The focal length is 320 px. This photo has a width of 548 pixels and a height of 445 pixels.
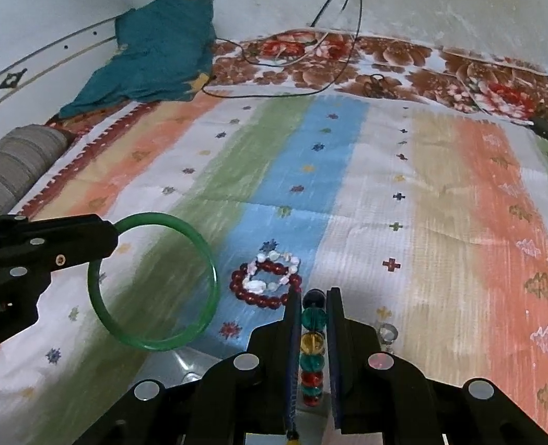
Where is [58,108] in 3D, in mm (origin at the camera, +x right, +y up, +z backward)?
(-763, 387, -883)

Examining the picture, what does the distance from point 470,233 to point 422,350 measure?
0.597 ft

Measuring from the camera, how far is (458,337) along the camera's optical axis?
0.862 ft

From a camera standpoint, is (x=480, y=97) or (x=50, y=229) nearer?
(x=50, y=229)

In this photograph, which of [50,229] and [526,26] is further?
[526,26]

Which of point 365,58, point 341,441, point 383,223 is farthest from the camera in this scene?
point 365,58

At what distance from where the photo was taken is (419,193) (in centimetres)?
42.1

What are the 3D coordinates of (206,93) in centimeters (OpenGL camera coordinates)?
(-18.6, 33.7, -78.8)

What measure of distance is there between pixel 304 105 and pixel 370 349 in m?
0.656

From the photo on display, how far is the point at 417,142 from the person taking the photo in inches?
20.81

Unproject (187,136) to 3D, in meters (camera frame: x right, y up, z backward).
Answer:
(-0.176, 0.170, -0.615)

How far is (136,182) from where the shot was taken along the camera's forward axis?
0.512m

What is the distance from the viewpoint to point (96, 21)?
0.927 m

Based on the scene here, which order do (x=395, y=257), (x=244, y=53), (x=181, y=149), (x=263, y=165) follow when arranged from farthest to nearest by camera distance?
(x=244, y=53) > (x=181, y=149) > (x=263, y=165) > (x=395, y=257)

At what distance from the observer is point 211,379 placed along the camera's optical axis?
0.241 ft

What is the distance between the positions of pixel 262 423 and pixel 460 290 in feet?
1.014

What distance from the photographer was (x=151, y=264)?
377mm

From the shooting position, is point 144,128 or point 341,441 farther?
point 144,128

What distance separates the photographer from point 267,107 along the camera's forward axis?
0.675 metres

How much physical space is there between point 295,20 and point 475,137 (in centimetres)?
71.2

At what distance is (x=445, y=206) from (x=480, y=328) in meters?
0.189

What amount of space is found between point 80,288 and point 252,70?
29.09 inches

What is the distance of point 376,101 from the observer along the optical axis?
0.669 meters
